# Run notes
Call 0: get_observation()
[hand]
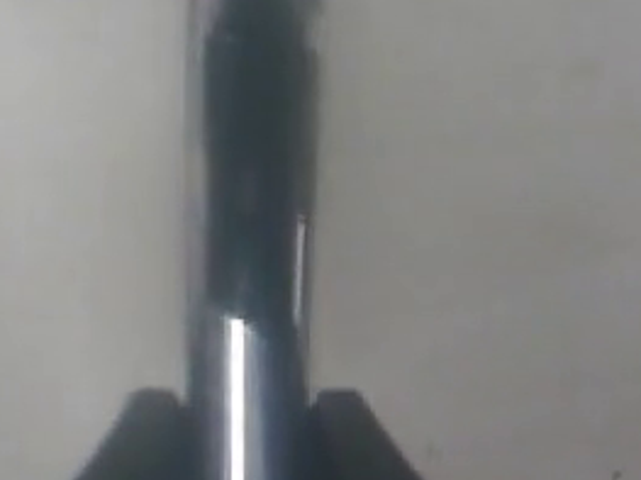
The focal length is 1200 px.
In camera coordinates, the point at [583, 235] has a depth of 5.8 inches.
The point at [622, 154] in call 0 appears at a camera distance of 5.7 inches.
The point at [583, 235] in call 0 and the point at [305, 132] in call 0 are 1.4 inches apart.
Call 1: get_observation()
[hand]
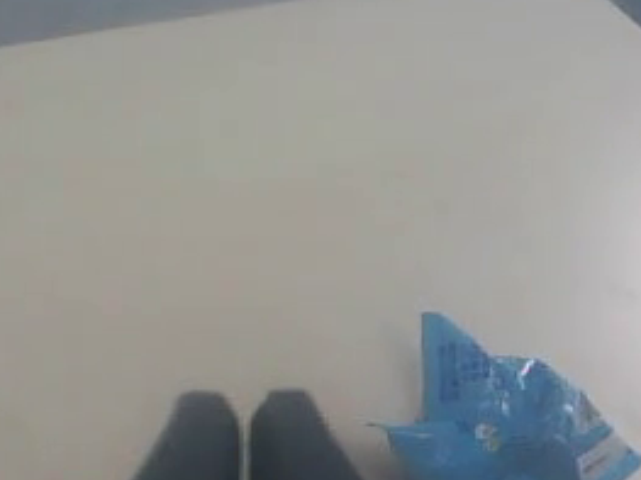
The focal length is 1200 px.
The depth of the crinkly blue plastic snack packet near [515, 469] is 20.8 inches.
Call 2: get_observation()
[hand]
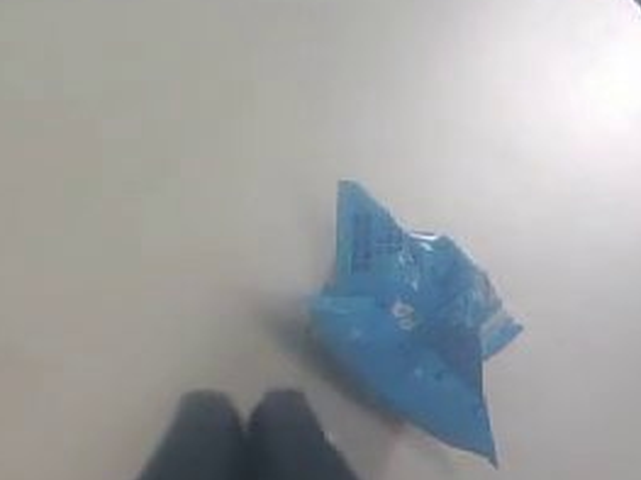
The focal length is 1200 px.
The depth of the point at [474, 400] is 22.1 inches.
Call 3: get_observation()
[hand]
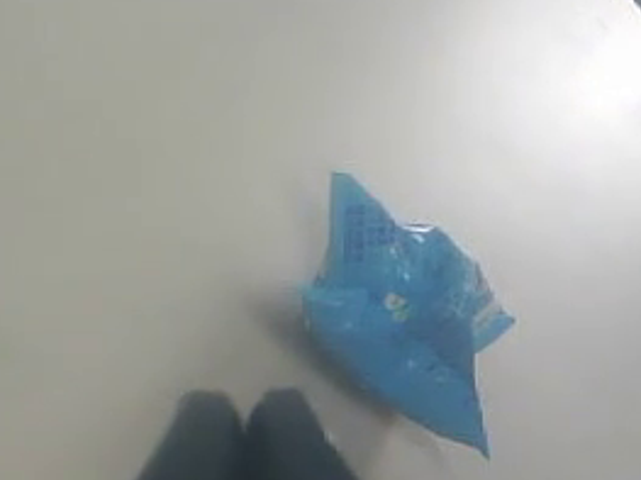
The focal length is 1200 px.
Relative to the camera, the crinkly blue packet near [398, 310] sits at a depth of 21.7 inches.
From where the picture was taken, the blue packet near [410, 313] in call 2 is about 21.8 inches away.
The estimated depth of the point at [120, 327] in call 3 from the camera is 21.0 inches.
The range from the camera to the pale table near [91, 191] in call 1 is 24.7 inches.
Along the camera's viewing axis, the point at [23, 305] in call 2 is 20.1 inches out.
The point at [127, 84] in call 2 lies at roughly 24.0 inches from the camera.
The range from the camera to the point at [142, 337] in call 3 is 21.2 inches.
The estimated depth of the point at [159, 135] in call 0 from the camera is 5.5 inches.
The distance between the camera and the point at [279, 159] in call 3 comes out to 25.5 inches.
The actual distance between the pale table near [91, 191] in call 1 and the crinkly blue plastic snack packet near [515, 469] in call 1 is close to 10.2 inches.
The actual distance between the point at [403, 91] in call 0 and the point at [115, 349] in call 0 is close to 1.9 inches.
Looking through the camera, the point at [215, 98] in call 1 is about 28.5 inches away.
